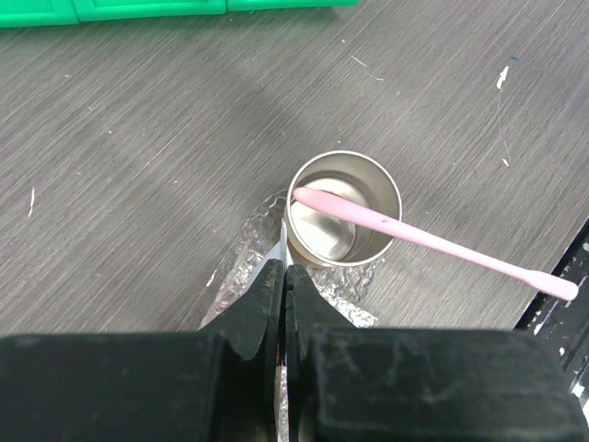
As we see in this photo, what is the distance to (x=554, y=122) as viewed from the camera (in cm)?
40.1

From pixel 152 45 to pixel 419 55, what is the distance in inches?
9.98

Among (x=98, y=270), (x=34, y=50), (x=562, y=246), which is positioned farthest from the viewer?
(x=562, y=246)

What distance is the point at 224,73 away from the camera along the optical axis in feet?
1.18

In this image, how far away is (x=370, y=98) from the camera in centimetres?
37.6

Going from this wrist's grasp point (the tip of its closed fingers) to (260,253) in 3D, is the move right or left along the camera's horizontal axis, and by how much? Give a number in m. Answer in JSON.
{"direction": "left", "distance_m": 0.024}

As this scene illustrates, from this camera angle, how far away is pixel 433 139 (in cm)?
37.7

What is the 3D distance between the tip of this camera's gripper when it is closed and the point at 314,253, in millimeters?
103

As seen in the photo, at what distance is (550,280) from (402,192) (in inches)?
6.57

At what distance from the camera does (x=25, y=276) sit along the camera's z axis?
0.30m

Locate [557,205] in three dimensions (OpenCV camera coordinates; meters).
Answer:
(0.253, -0.015, 0.383)

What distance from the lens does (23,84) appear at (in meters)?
0.33

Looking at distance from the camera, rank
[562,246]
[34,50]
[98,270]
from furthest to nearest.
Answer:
[562,246], [34,50], [98,270]

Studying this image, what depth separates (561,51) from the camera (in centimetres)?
42.0

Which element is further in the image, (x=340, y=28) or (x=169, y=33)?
(x=340, y=28)

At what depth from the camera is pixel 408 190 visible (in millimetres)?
363

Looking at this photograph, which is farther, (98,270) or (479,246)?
(479,246)

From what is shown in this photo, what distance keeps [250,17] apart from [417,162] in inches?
8.15

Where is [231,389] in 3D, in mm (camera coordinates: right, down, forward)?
(-8, 20, 47)

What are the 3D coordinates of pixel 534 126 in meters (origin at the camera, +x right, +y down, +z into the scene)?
(0.239, -0.094, 0.397)

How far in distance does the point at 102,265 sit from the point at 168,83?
0.546 ft

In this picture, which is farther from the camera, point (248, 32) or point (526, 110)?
point (526, 110)

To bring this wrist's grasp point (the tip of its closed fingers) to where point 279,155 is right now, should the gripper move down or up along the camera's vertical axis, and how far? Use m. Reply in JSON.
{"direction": "up", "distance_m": 0.077}

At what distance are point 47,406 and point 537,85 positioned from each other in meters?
0.49

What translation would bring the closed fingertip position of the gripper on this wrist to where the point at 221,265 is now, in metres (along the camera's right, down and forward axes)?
(-0.056, 0.018, 0.176)

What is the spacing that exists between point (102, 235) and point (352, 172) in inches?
8.00

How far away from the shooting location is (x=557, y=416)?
0.03 m
